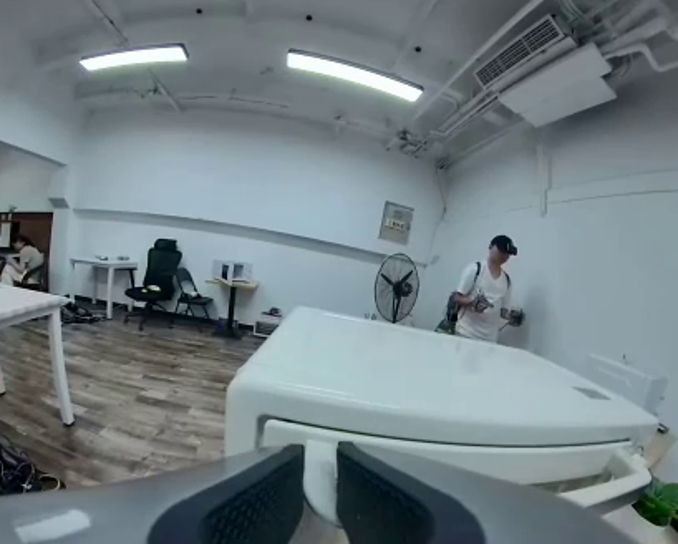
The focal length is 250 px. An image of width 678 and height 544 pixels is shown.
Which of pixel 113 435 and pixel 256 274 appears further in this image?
pixel 256 274

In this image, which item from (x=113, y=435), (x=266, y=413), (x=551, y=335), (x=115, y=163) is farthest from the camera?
(x=115, y=163)

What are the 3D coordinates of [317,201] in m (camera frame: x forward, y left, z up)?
(3.528, 0.294, 0.999)

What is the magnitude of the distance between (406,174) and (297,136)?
167.4 cm

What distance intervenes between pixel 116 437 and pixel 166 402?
477mm

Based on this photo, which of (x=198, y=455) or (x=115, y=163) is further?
(x=115, y=163)

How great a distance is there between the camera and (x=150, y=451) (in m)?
0.896

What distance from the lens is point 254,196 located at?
3357 millimetres

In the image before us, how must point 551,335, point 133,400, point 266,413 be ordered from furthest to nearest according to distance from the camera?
point 551,335 → point 133,400 → point 266,413

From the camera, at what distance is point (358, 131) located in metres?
3.543

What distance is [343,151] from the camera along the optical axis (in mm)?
3530

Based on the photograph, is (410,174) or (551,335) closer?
(551,335)

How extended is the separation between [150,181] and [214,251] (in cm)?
144.1

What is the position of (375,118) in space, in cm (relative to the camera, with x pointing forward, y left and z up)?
(322.0, -50.3, 207.7)

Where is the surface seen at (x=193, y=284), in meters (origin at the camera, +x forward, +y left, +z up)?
(3.251, 2.084, -0.121)

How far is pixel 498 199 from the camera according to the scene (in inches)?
106.63

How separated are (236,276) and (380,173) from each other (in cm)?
250.0

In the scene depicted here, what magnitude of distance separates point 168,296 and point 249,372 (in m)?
3.654

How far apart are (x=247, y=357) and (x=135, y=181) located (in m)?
3.075

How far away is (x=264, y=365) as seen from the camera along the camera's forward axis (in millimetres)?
141

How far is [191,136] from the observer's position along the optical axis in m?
3.105

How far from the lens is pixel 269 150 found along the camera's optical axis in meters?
3.338

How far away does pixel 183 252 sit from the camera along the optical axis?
322.4cm
